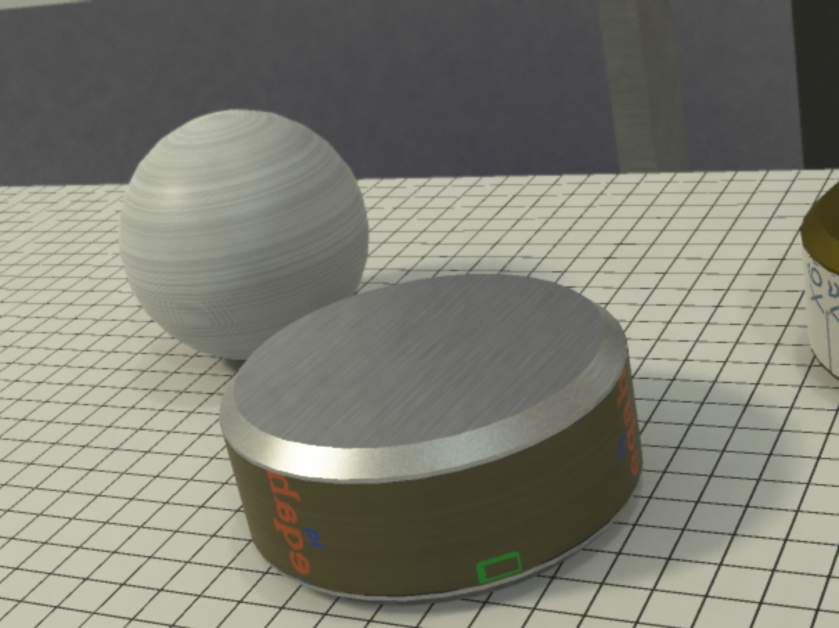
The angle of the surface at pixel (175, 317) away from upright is 14 deg.
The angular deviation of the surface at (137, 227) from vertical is 27 deg.
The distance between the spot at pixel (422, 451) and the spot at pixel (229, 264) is 11.1 cm.
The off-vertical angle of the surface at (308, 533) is 0 deg.
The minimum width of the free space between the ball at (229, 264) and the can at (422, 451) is 2.9 cm.
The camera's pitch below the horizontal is 24 deg.
